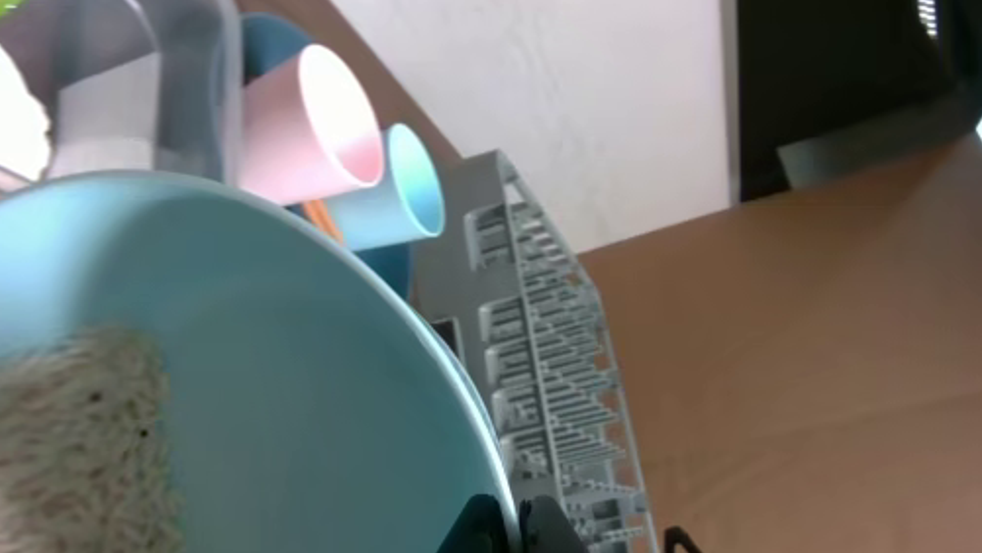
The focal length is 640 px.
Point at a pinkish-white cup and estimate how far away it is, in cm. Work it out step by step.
Position in the image: (310, 122)
Opposite edges: (287, 61), (319, 197)
Apparent size = sqrt((319 - 287)**2 + (197 - 61)**2) = 140 px
Real size ~ 6.8 cm
Distance = focal length * real size / apparent size = 640 * 6.8 / 140 = 31.1 cm
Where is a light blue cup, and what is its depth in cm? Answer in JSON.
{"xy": [385, 214], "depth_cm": 39.3}
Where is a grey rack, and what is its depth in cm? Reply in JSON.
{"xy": [506, 291], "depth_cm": 57.5}
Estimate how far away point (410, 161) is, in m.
0.437
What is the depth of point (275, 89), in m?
0.311
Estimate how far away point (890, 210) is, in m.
1.052
